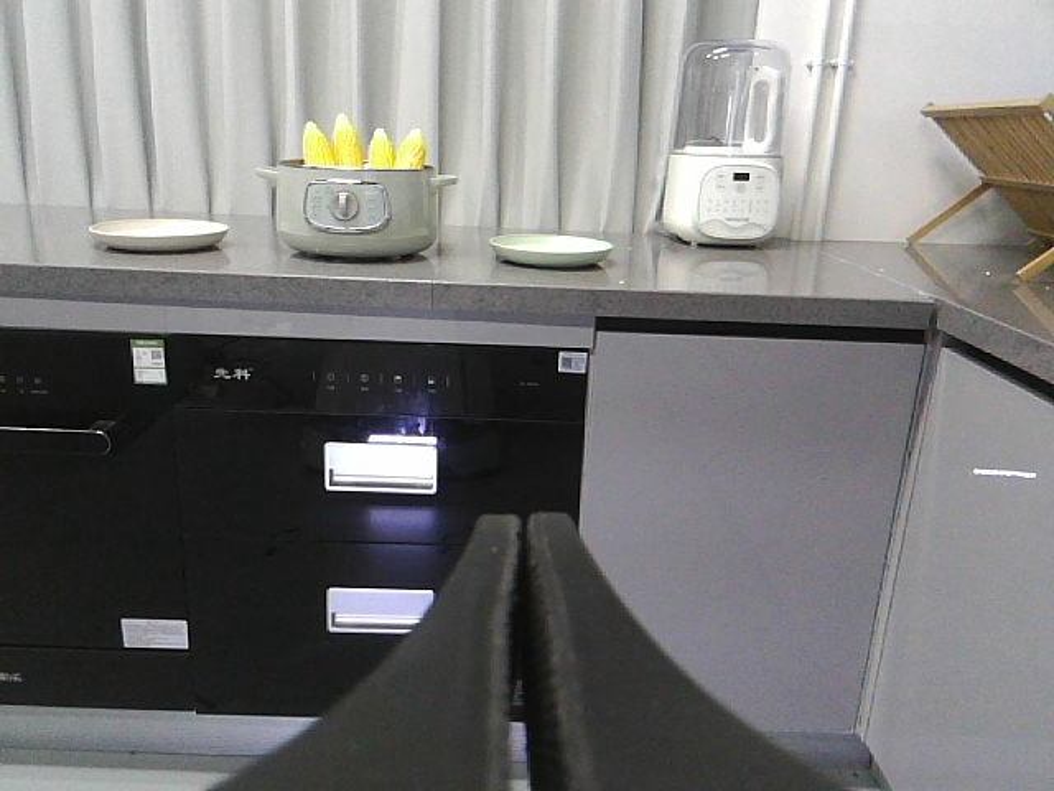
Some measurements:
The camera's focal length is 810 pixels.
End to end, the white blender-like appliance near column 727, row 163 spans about 0.4 meters.
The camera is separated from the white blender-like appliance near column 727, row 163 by 1.5 meters.
